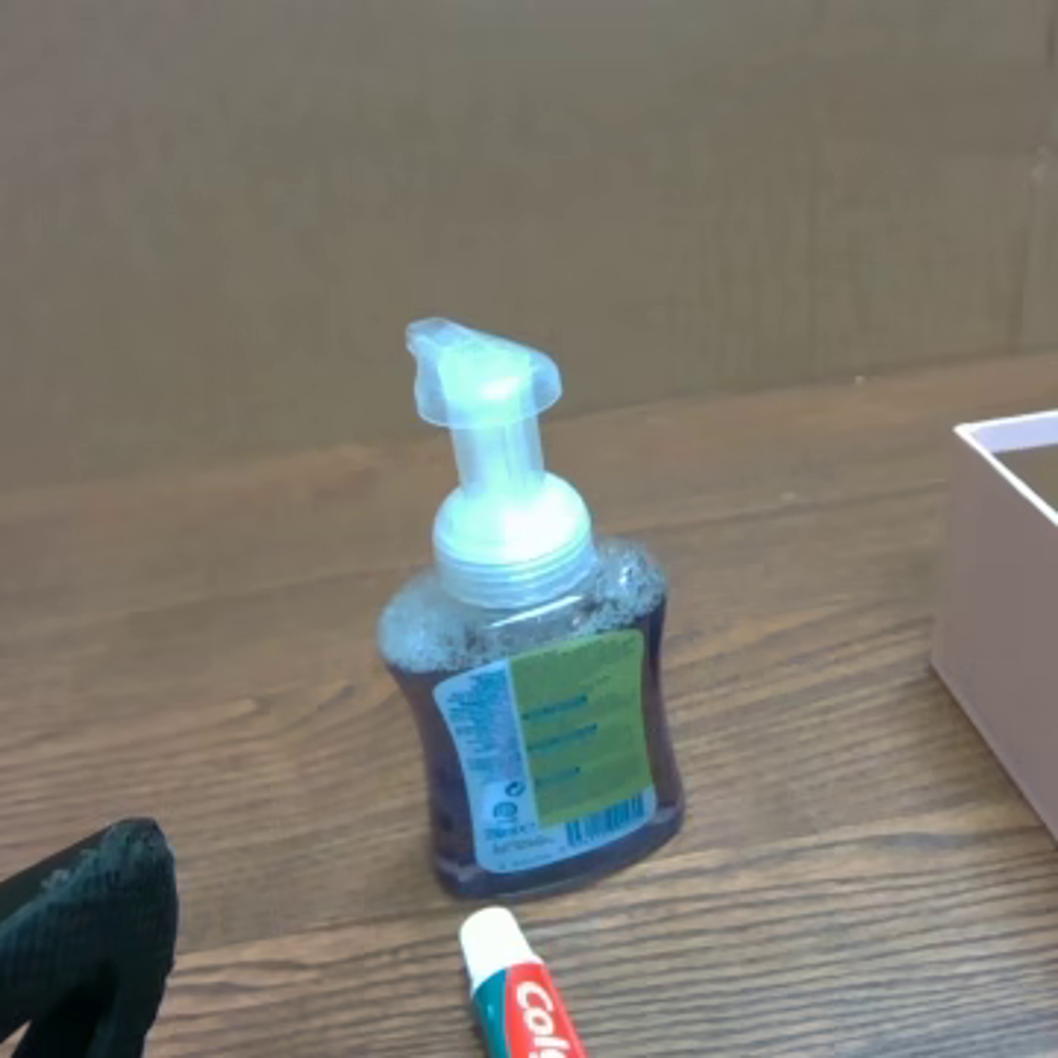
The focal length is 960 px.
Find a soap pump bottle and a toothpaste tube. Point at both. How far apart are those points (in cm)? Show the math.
Soap pump bottle: at (518, 630), depth ≈ 25.2 cm
Toothpaste tube: at (518, 1003), depth ≈ 24.4 cm
Difference in the image plane ≈ 9.5 cm
Depth difference = 25.2 - 24.4 = 0.8 cm
Distance = √(difference in the image plane² + depth difference²) = √(9.5² + 0.8²) = 9.5 cm
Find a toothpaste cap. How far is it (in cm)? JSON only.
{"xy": [492, 941], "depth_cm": 26.3}
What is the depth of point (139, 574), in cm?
48.8
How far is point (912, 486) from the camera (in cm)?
50.7
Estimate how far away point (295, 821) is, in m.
0.332
